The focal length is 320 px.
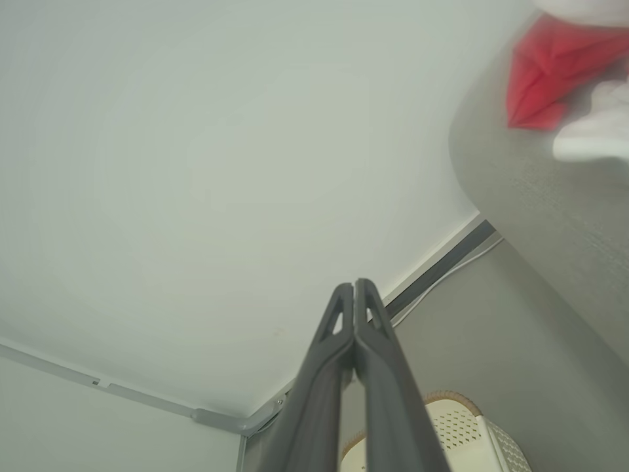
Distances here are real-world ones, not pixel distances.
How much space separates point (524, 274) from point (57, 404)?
1016mm

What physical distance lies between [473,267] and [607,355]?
0.306 m

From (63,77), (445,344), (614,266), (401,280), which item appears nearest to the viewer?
(614,266)

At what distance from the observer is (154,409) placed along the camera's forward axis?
0.861 metres

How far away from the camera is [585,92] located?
8.28 inches

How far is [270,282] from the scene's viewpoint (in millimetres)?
730

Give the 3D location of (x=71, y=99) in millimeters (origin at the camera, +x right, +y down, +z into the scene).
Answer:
(-371, -209, 520)

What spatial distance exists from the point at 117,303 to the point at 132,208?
24.5 centimetres

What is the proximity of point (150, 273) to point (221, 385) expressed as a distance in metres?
0.396

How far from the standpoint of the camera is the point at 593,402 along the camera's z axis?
14.67 inches

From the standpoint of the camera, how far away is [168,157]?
0.573 meters

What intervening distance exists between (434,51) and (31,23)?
583mm

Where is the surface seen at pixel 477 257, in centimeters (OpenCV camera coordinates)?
(35.6, 4.7, 67.3)

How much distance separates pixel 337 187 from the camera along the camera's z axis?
2.018ft

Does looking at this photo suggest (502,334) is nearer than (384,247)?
Yes

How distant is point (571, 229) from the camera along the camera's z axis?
0.201 m

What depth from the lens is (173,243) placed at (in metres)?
0.665

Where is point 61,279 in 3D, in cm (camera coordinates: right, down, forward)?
(-51.0, 8.8, 69.7)

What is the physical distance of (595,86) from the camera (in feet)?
0.673

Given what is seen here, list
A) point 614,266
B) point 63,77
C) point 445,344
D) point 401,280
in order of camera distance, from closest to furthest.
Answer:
point 614,266
point 63,77
point 445,344
point 401,280

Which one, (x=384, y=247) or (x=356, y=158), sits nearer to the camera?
(x=356, y=158)

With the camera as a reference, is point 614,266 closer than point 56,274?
Yes

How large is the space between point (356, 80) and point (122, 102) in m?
0.367
